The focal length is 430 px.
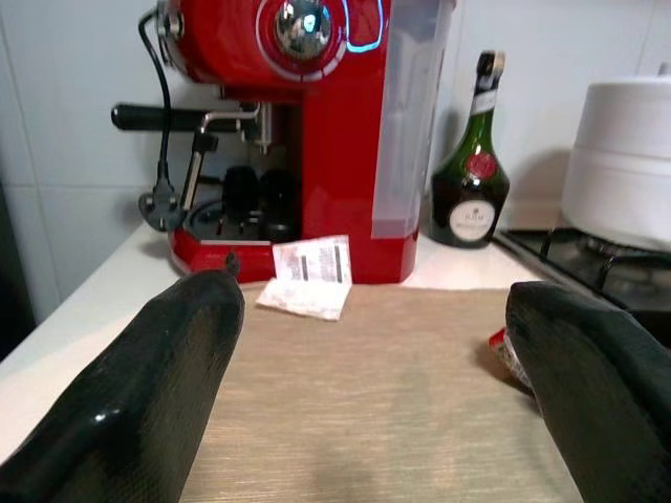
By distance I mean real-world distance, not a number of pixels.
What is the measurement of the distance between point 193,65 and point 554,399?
0.370 m

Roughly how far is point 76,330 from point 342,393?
21.3cm

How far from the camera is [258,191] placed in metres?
0.546

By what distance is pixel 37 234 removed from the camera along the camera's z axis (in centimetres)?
59.2

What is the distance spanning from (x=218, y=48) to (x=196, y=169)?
0.106m

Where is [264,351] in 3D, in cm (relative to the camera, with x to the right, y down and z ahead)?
(-5.4, 7.1, 31.1)

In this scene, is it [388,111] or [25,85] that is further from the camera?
[25,85]

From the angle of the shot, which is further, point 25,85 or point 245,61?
point 25,85

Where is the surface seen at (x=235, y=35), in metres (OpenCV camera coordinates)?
(-0.081, -0.173, 0.335)

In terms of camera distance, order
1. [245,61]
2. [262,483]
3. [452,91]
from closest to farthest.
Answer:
1. [262,483]
2. [245,61]
3. [452,91]

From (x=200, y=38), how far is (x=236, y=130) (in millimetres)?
118

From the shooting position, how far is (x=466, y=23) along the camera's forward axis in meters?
0.570

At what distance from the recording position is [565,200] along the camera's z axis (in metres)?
0.526

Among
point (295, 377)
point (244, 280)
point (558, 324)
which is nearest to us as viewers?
point (558, 324)

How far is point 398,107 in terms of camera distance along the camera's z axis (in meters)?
0.385

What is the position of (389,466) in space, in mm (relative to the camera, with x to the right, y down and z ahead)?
(27, 111, 221)

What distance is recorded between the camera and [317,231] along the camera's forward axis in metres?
0.409

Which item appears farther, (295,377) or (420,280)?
(420,280)

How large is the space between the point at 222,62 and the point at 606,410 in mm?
357

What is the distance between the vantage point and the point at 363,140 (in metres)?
0.383

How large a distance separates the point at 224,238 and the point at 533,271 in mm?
353

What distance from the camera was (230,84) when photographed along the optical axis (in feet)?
1.165

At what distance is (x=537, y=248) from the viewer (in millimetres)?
554
